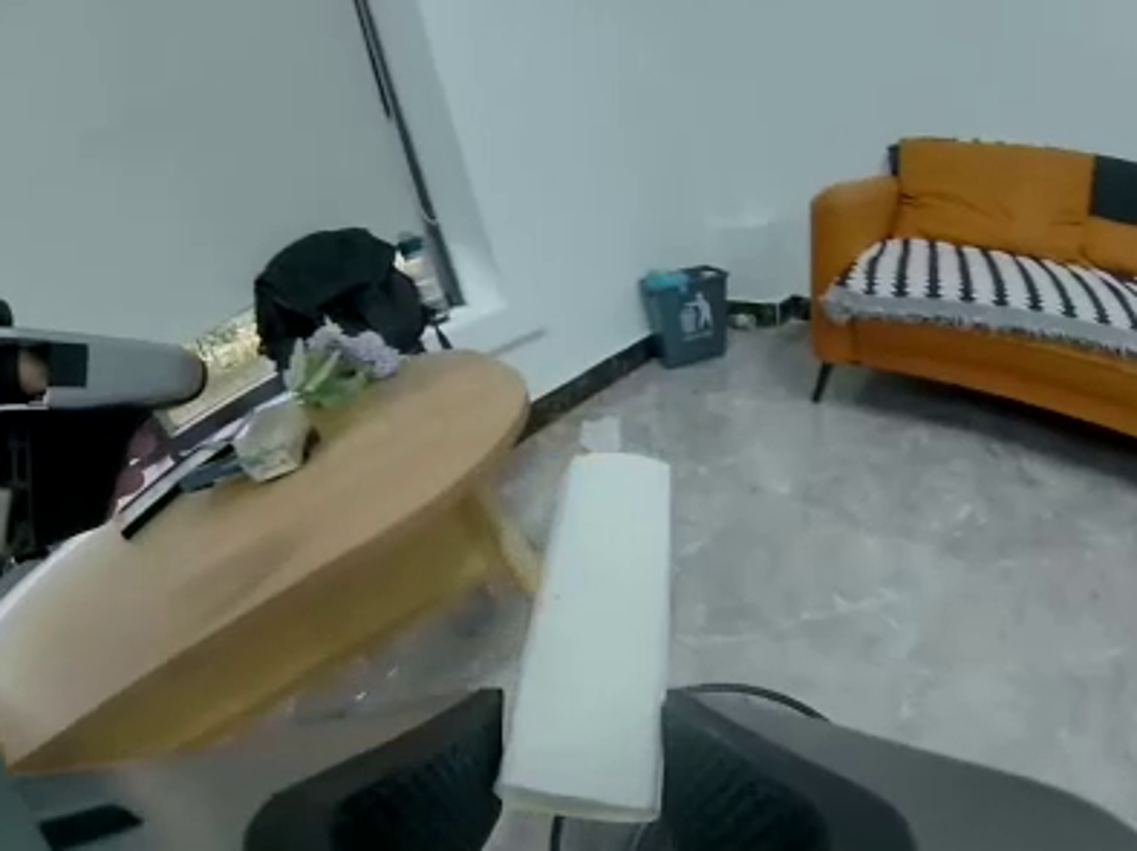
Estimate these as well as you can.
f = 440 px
the long white carton distance from lens: 4 inches
